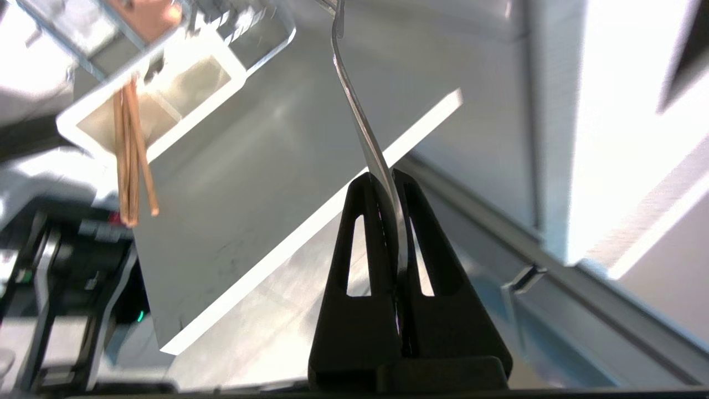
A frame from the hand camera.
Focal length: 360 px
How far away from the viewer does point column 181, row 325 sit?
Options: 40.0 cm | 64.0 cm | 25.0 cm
25.0 cm

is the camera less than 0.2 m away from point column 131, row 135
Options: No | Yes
No

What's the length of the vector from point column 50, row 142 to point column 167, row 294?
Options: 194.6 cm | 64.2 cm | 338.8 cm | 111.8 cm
64.2 cm

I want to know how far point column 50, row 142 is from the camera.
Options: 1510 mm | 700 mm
700 mm

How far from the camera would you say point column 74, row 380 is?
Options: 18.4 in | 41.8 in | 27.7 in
27.7 in

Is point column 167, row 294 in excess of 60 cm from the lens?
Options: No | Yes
No

